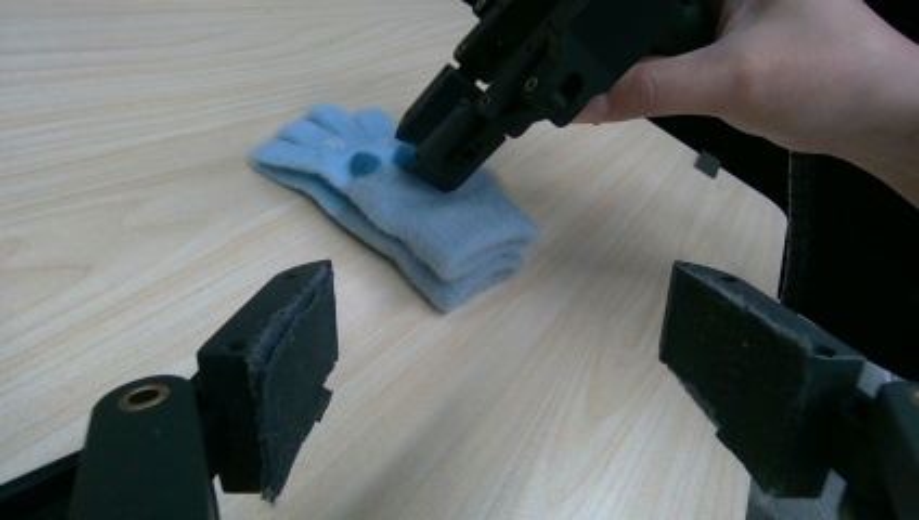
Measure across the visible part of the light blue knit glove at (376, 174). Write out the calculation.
True size ~ 13.1 cm
Endpoints: (303, 118), (509, 276)
Size in the image = sqrt((509 - 303)**2 + (276 - 118)**2) = 260 px
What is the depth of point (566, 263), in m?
0.255
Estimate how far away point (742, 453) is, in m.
0.078
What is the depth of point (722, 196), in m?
0.397
